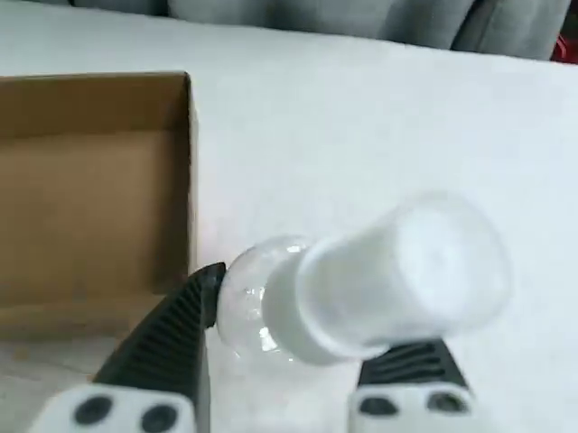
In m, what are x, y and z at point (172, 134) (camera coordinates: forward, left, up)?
(0.299, 0.092, 0.060)

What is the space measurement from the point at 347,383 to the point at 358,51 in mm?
272

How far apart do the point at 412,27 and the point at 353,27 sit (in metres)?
0.057

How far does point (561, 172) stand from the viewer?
306 millimetres

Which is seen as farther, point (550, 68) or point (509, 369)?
point (550, 68)

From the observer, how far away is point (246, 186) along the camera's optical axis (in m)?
0.287

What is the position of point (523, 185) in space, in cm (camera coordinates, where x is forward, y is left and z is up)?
(29.9, -16.5, 2.3)

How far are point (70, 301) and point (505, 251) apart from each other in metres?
0.274

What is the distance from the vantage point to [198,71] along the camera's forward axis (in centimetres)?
33.8

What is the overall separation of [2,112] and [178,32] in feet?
0.526

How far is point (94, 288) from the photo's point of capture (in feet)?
0.809

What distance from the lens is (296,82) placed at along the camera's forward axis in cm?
33.8

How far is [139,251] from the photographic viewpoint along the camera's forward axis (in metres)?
0.259

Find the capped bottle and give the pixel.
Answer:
[270, 315]

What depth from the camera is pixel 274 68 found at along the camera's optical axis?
0.344m

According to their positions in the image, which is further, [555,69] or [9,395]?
[555,69]

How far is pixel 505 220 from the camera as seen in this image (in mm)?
284
